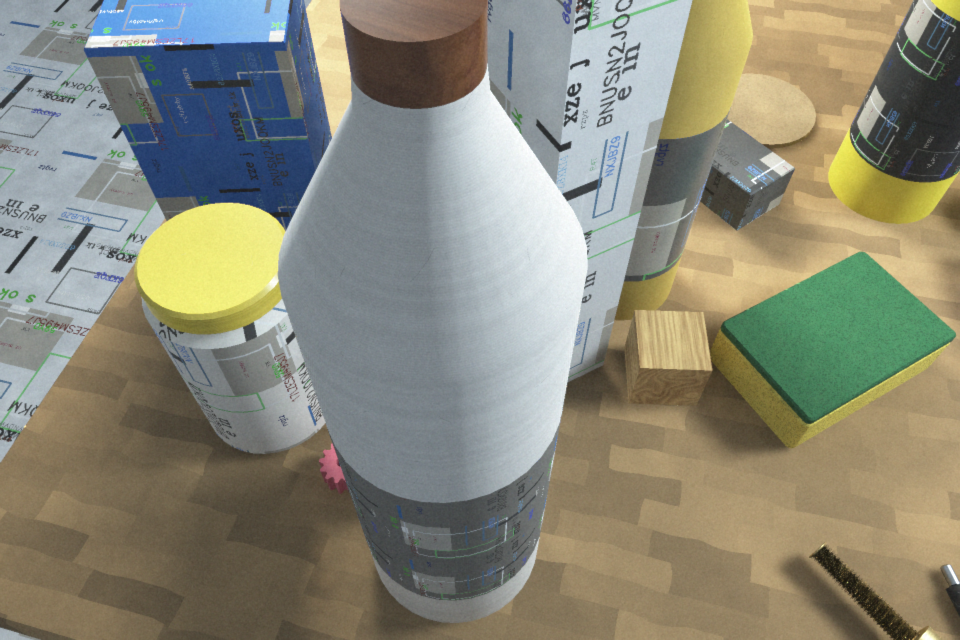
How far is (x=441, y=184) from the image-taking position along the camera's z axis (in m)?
0.171

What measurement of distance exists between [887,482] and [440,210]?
0.364 meters

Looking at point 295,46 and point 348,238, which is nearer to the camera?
point 348,238

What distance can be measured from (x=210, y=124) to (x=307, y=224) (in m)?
0.271

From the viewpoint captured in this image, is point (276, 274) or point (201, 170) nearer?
point (276, 274)

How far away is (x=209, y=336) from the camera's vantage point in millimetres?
342

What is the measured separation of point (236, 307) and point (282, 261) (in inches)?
5.18

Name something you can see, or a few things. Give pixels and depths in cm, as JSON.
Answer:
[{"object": "coaster", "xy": [772, 111], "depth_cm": 60.2}, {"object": "bolt", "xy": [870, 599], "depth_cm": 37.4}]

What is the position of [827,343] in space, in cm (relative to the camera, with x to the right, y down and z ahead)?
(19.8, 1.3, 43.6)

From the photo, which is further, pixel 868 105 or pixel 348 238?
pixel 868 105

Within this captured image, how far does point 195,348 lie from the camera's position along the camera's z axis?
1.126ft

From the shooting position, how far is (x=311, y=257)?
193mm

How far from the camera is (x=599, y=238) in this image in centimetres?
35.9

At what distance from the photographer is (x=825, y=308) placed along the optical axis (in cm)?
45.1

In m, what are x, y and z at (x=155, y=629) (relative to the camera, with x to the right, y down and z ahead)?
(-0.161, 0.154, 0.381)

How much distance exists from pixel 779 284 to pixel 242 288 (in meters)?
0.347

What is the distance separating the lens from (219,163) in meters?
0.453

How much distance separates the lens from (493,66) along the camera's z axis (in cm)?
32.1
